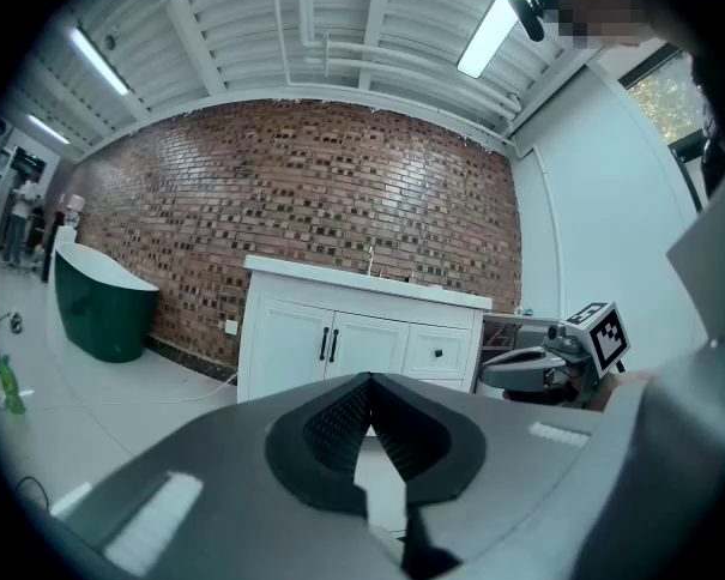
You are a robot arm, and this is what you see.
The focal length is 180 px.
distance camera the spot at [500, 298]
Around 1.282 meters
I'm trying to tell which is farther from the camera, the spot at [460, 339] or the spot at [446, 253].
The spot at [446, 253]
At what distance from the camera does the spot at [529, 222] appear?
Around 1.282 meters
